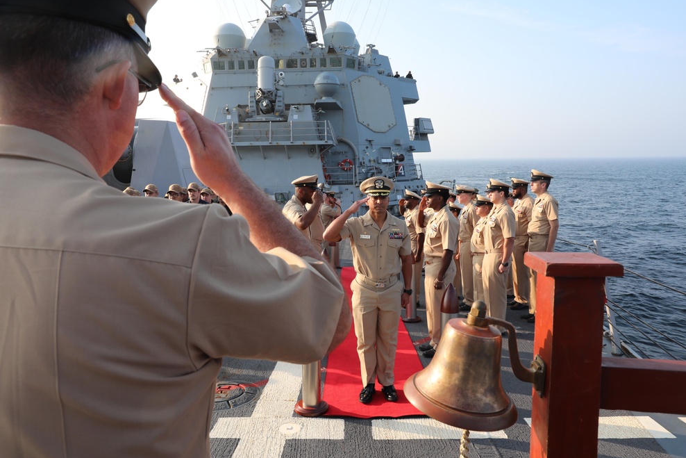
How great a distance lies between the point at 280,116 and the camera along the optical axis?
14.9 metres

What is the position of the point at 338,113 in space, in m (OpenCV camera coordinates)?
(-0.15, -3.81, 16.04)

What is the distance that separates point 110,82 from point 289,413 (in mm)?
3203

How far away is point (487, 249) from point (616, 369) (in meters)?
5.21

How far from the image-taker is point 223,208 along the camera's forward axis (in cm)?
75

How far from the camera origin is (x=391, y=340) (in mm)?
4105

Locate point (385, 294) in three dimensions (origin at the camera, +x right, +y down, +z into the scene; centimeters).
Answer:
(36, 55, 410)

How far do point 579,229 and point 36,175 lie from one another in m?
27.3

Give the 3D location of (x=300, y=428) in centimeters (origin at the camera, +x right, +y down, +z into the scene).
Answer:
(-29, 137, 334)

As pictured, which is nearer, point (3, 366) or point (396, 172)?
point (3, 366)

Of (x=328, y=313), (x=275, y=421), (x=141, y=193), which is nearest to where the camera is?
(x=328, y=313)

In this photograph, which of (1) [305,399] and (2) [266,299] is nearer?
(2) [266,299]

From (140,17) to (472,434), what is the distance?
10.4 ft

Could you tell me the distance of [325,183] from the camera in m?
14.4

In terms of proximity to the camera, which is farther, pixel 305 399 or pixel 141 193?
pixel 141 193

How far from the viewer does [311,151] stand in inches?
570

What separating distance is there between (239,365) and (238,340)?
13.3ft

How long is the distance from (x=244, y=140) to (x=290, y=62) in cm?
366

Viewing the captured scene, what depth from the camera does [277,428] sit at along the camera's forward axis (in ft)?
10.9

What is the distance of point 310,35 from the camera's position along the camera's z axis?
18.7 m

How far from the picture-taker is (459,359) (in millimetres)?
1211

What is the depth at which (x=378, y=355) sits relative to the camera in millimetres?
4113

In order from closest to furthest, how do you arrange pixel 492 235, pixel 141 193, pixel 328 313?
pixel 328 313
pixel 492 235
pixel 141 193
